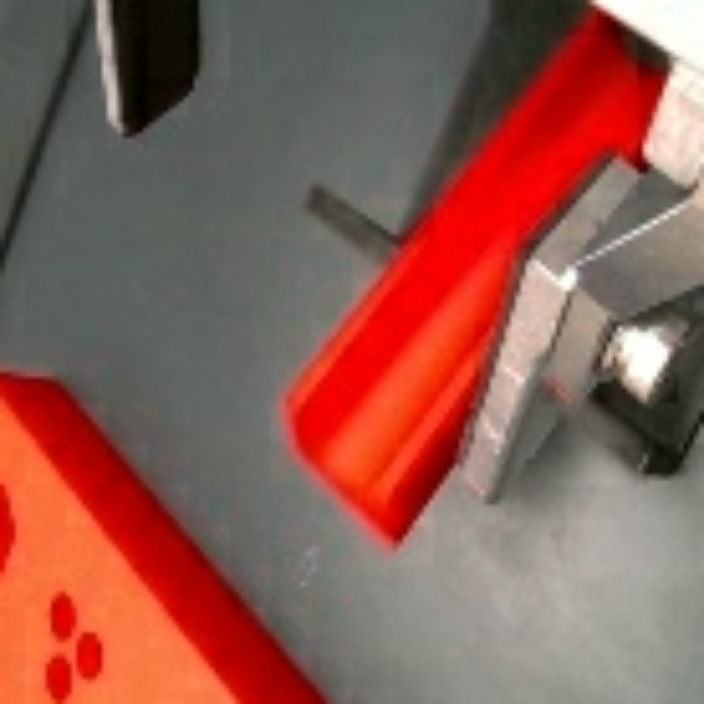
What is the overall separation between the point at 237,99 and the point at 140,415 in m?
0.122

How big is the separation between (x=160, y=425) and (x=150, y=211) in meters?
0.080

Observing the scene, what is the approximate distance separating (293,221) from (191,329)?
6.4cm

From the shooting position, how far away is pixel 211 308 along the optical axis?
36.9 centimetres

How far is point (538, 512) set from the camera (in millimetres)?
298

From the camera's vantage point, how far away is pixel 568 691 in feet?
0.945

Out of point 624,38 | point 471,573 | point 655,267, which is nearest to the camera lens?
point 655,267

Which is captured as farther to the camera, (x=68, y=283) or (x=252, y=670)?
(x=68, y=283)

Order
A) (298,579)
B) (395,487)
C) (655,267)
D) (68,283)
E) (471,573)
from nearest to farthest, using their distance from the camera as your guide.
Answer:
(655,267) < (395,487) < (471,573) < (298,579) < (68,283)

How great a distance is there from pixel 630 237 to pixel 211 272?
0.934 feet

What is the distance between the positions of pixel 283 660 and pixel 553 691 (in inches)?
4.31

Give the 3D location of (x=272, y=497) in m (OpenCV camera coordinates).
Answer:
(-0.035, 0.048, 0.347)

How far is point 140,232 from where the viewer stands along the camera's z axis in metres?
0.392

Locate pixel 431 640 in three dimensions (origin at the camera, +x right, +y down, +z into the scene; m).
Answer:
(0.030, 0.084, 0.311)

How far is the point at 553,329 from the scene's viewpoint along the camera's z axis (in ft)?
0.370

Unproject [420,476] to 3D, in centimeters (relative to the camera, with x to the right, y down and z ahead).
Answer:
(1.7, 2.5, 21.1)

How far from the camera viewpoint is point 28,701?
336 millimetres

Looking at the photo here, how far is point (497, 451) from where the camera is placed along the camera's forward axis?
0.442 feet

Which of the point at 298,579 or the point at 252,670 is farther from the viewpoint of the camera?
the point at 298,579

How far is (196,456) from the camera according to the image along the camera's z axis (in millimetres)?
367

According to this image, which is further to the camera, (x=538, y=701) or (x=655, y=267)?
(x=538, y=701)

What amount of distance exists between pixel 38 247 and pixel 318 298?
0.178 metres

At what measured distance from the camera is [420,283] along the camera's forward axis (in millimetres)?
237
